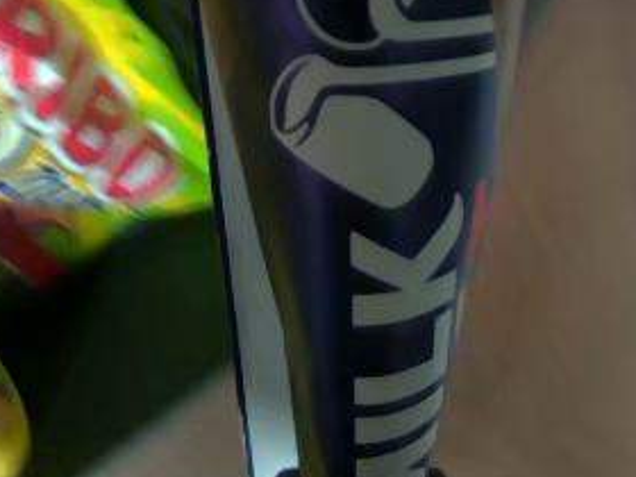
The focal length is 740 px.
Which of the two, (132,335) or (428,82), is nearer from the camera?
(428,82)

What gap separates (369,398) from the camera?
6.4cm

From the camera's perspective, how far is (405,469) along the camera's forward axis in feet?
0.22

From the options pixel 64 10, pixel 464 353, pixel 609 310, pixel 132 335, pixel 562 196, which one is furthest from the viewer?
pixel 609 310

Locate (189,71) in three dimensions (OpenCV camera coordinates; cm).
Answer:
(-3.5, -4.5, 20.3)

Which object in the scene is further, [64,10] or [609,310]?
[609,310]

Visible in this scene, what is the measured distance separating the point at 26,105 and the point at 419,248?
13.3 cm

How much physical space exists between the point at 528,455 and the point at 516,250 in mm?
170

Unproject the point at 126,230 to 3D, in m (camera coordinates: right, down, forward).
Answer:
(-0.056, -0.002, 0.220)

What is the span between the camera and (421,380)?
6.4 centimetres

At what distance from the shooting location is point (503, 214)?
0.33 m

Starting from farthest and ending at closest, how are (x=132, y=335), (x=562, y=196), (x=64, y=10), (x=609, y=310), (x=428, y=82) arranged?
(x=609, y=310) → (x=562, y=196) → (x=132, y=335) → (x=64, y=10) → (x=428, y=82)

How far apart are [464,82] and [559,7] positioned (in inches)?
10.03

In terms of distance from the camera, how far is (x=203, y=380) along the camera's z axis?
0.592 ft

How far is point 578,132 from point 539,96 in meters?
0.04

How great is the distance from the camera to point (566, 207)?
345 mm

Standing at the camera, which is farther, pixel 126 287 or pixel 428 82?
pixel 126 287

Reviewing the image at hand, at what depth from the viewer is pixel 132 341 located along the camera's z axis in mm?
200

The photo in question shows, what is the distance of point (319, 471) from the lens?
0.07 meters

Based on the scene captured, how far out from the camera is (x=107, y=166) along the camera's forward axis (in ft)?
0.61

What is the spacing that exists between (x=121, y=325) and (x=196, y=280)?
2.4cm

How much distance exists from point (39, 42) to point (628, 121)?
10.50 inches

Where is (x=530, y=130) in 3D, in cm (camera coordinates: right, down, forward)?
(8.9, -4.5, 30.7)
